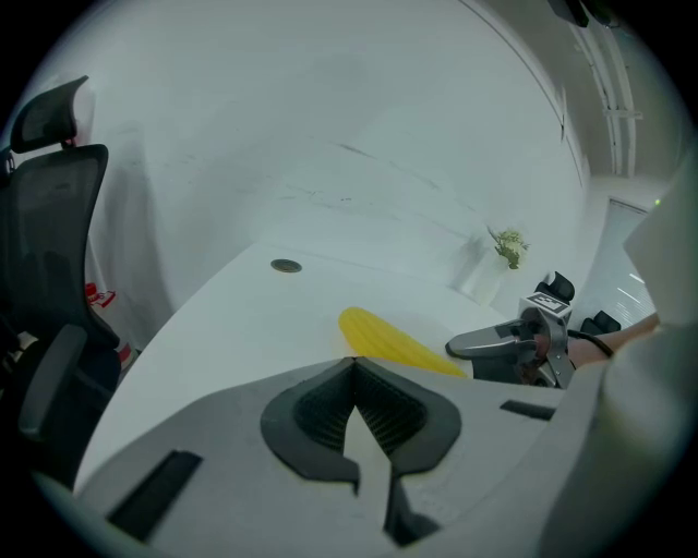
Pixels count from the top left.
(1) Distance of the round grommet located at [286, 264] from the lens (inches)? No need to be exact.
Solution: ~14 inches
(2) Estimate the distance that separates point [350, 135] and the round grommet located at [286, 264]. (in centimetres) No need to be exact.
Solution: ~38 centimetres
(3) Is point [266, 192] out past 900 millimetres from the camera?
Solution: No
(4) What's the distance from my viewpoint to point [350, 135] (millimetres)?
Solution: ~360 millimetres
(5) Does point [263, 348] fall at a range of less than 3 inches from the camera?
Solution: No
